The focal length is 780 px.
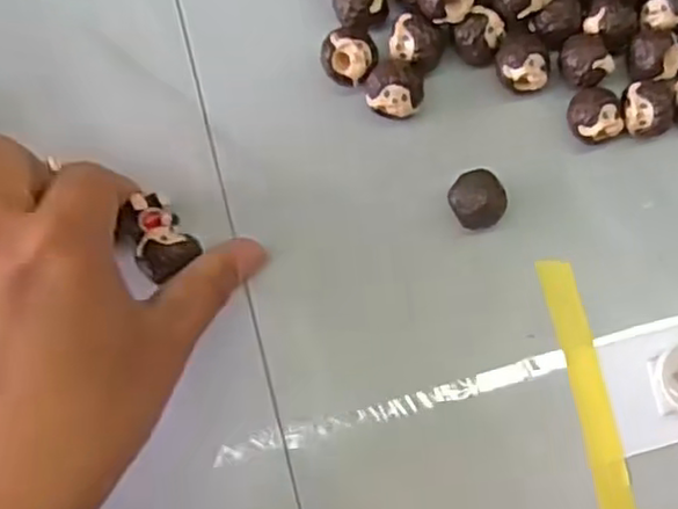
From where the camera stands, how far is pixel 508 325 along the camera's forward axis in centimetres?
34.3

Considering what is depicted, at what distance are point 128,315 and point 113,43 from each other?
0.16 m

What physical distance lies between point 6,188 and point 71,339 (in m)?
0.06

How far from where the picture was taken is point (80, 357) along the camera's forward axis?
276mm

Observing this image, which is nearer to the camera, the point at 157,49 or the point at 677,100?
the point at 677,100

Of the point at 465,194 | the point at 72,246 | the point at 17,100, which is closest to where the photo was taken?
the point at 72,246

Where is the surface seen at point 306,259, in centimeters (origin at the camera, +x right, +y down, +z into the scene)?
(-1.3, 0.2, 36.0)

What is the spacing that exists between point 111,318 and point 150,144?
0.11 metres

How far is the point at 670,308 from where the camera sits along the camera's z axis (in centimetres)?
33.6

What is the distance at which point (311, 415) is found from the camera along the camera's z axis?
1.125 feet

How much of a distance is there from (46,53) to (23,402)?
192 mm

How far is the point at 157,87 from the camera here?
1.263 ft

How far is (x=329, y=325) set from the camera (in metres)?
0.35

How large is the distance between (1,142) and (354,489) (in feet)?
0.62

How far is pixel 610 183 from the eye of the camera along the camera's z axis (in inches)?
13.67

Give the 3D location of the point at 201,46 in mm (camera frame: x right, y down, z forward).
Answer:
(-61, -97, 390)

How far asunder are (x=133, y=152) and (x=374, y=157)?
0.10 meters

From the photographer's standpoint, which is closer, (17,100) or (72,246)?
(72,246)

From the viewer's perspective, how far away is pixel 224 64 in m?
0.39

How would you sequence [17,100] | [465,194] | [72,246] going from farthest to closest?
[17,100] > [465,194] > [72,246]

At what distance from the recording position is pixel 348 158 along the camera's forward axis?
0.37 meters

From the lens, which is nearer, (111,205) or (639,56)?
(111,205)

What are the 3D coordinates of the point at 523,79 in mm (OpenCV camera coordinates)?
(83, -79, 346)
